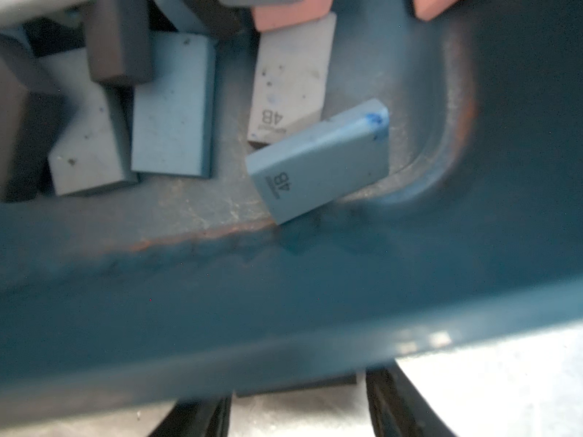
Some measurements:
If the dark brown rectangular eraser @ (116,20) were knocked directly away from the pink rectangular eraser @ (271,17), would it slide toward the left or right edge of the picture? left
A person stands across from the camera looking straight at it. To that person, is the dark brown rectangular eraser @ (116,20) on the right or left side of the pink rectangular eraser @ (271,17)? right
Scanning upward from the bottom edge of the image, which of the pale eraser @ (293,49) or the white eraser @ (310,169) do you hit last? the pale eraser
